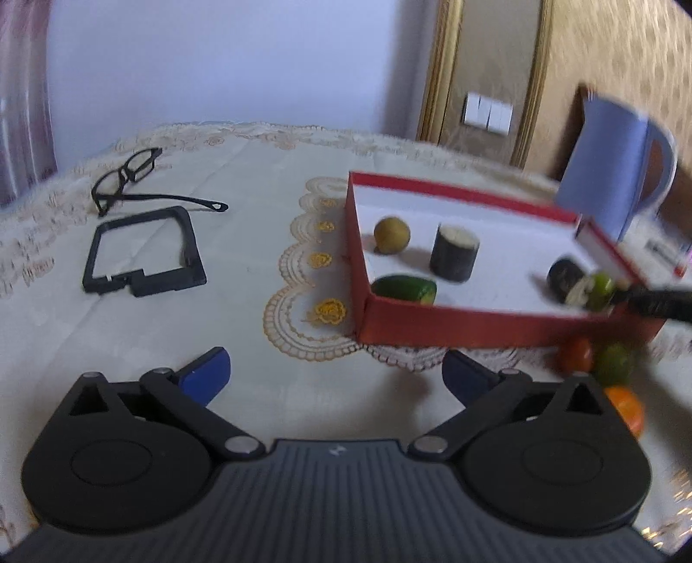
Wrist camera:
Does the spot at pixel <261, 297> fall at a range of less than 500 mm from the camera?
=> yes
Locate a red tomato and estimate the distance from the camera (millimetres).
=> <575, 353>, 154 mm
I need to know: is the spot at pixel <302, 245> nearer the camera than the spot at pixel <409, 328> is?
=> no
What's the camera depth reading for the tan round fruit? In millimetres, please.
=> 230 mm.
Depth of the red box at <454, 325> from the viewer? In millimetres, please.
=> It's 159 mm away.
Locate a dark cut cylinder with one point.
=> <454, 252>
